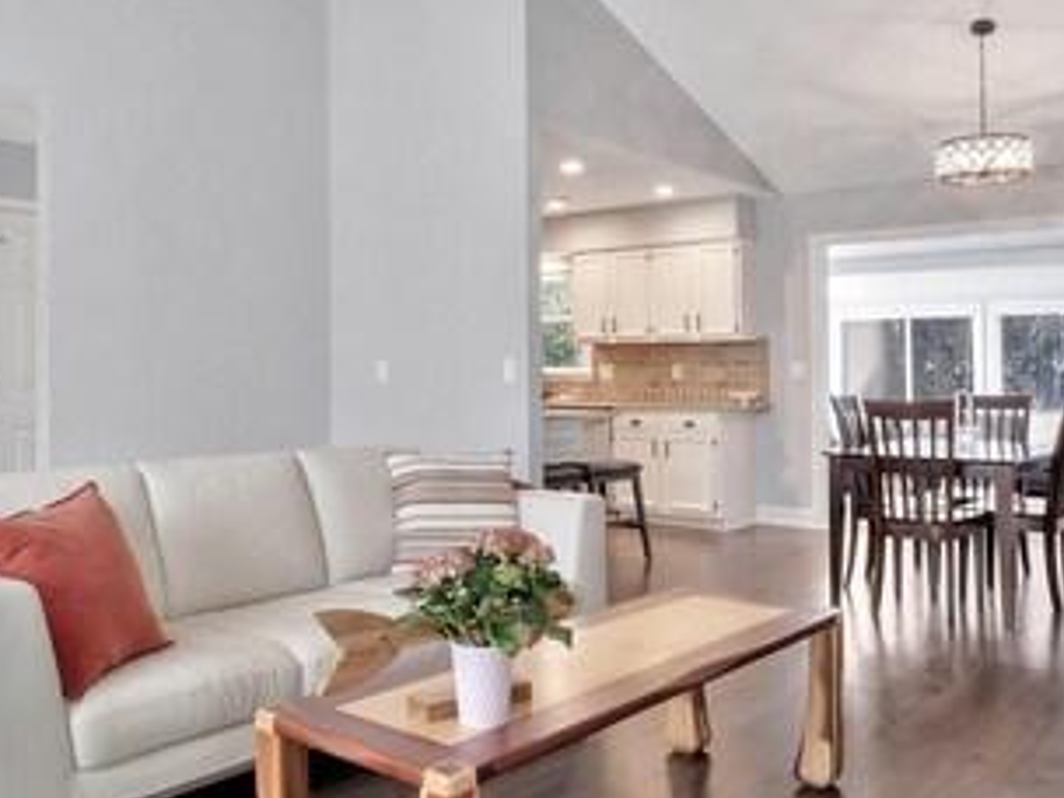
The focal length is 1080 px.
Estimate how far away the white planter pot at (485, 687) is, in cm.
198.2
